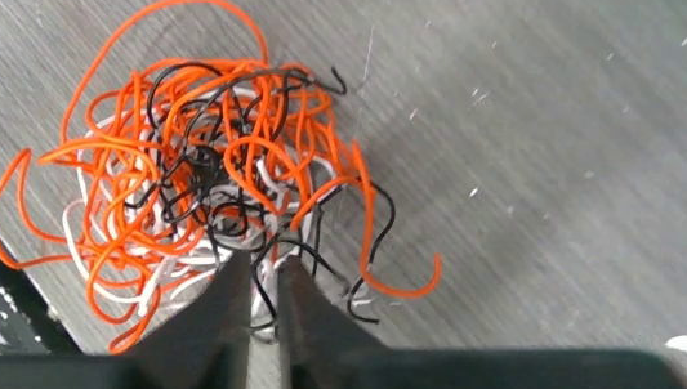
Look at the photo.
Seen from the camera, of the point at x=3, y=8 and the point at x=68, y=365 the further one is the point at x=3, y=8.
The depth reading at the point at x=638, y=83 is 19.2 cm.
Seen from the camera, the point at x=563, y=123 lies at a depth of 19.6 cm.
